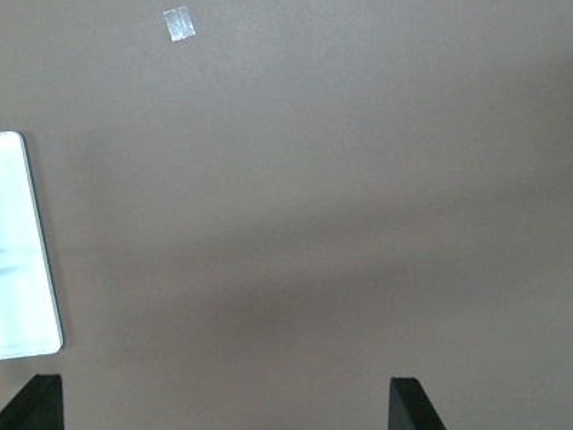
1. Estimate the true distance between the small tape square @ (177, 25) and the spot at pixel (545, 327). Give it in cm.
About 49 cm.
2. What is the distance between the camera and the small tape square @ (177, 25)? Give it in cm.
About 53 cm.
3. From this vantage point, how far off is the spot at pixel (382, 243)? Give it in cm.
About 58 cm.
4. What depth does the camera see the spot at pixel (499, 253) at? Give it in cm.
About 58 cm.
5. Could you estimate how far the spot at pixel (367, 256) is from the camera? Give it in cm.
About 58 cm.
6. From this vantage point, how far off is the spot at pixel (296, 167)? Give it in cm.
About 56 cm.
